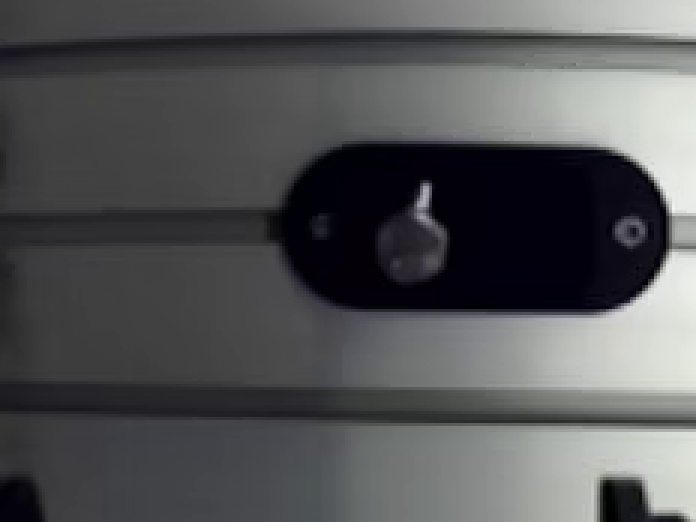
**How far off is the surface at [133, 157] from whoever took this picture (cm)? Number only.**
32.8

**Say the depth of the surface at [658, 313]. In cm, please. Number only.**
31.1

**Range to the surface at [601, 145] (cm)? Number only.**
31.0

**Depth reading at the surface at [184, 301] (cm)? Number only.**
32.8

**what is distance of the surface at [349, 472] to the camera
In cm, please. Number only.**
32.5

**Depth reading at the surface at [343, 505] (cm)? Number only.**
32.5

